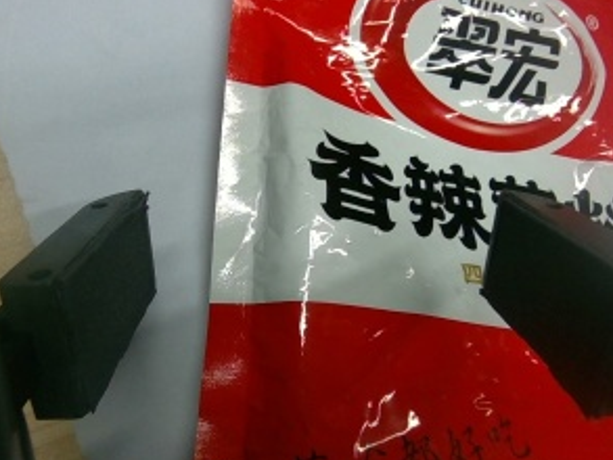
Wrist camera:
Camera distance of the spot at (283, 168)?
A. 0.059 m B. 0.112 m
B
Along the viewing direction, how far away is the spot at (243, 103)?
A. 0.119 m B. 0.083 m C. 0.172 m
A
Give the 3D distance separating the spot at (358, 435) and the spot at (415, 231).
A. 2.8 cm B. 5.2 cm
B
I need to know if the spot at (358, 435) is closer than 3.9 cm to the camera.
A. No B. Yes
A
